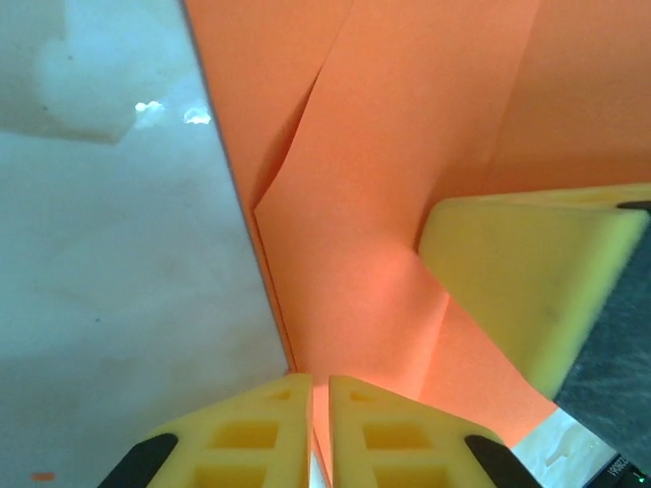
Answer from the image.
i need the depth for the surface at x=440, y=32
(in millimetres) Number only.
90

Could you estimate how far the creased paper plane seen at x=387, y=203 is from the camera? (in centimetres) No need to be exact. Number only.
10

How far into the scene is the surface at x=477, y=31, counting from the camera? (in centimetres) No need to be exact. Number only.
10

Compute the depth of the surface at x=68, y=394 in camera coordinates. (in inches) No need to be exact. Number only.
3

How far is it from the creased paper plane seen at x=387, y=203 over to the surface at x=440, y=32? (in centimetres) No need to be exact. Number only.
4

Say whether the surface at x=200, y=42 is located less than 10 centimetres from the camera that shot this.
Yes.

